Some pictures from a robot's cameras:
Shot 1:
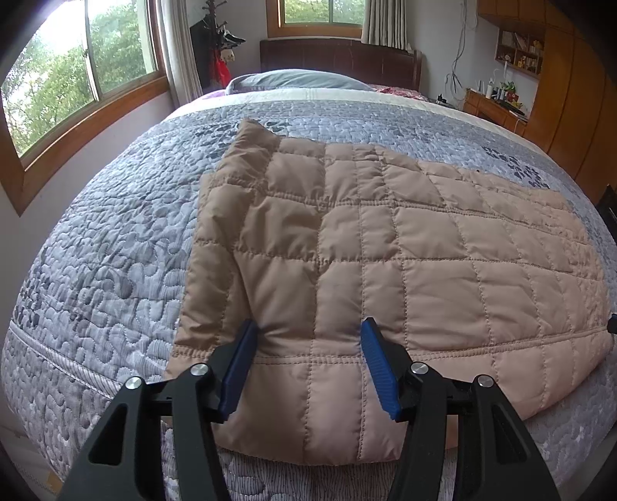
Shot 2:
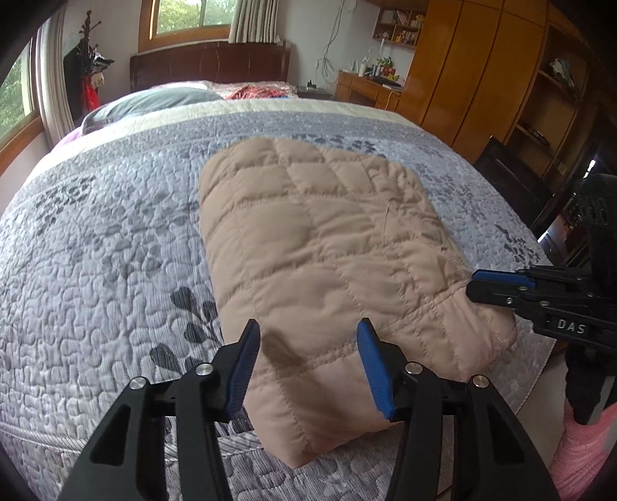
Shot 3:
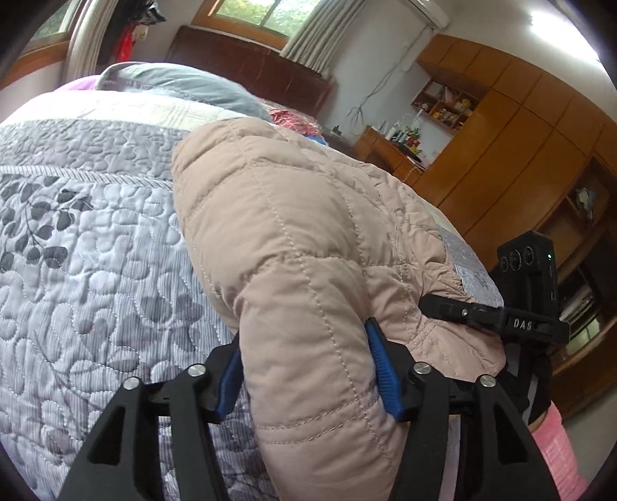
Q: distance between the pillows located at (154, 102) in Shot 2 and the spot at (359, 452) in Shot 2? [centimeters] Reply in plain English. Around 118.8 centimetres, point to point.
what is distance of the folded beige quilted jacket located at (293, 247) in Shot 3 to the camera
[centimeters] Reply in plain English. 9.3 centimetres, roughly.
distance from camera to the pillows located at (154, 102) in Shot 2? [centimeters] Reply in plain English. I'd estimate 66.4 centimetres.
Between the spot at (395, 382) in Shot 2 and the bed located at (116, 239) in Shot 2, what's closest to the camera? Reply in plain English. The spot at (395, 382) in Shot 2 is closer.
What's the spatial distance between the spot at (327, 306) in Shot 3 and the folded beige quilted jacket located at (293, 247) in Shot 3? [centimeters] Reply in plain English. They're about 2.7 centimetres apart.
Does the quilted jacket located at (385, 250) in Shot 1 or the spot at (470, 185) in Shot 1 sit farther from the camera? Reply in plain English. I'd go with the spot at (470, 185) in Shot 1.
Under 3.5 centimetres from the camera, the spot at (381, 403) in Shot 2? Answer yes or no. No
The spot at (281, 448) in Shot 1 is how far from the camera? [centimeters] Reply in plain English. I'd say 8.7 centimetres.
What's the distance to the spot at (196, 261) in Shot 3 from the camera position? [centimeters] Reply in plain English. Its depth is about 11.4 centimetres.
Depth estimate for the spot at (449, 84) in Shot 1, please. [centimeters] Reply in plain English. Approximately 187.1 centimetres.
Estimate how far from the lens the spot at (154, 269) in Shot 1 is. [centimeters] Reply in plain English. The camera is 18.6 centimetres from the spot at (154, 269) in Shot 1.
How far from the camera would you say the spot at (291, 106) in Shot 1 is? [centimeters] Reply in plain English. Looks like 44.8 centimetres.
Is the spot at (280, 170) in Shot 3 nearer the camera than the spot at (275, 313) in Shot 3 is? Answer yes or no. No
